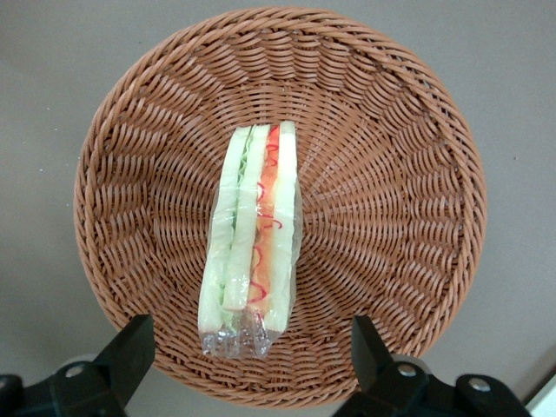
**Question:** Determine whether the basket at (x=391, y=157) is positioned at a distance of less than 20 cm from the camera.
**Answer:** No.

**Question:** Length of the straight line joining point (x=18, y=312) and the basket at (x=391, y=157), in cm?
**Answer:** 36.8 cm.

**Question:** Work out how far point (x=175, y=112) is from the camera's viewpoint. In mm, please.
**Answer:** 260 mm.

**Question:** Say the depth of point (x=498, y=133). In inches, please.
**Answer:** 10.9 in.

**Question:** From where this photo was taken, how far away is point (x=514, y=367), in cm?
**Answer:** 31.5 cm.

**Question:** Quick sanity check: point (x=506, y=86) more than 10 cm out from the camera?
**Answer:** Yes.

